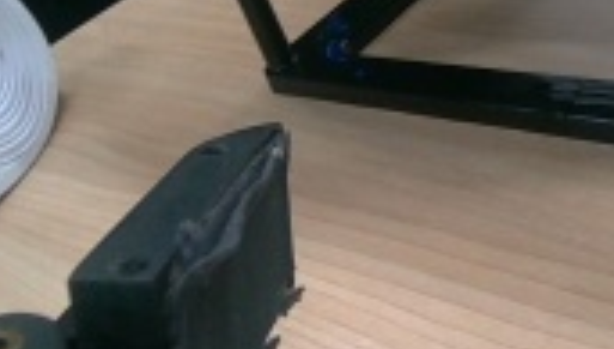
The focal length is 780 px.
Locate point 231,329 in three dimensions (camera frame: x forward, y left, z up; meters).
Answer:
(0.082, 0.007, -0.015)

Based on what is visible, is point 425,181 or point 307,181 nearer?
point 425,181

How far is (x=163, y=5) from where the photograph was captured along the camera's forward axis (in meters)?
0.647

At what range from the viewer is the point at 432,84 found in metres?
0.383

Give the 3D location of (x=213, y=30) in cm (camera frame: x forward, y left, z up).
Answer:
(56.8, 6.2, 10.1)

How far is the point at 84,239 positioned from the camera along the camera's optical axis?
0.422 m

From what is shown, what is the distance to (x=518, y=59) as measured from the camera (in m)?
0.391

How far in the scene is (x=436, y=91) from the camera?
0.378 metres

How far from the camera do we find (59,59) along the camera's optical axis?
63.2 centimetres

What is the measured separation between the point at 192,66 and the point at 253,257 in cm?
45.9

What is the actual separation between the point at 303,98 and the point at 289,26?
0.329ft

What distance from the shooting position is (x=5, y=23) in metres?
0.497

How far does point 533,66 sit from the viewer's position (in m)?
0.380

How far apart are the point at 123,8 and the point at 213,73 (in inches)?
7.54

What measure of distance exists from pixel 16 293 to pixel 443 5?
27.3 centimetres

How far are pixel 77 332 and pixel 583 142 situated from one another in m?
0.284

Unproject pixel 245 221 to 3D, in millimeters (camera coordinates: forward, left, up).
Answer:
(86, 6, -5)

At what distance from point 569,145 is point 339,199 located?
0.106 metres

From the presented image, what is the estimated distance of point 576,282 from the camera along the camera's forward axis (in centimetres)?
26.8
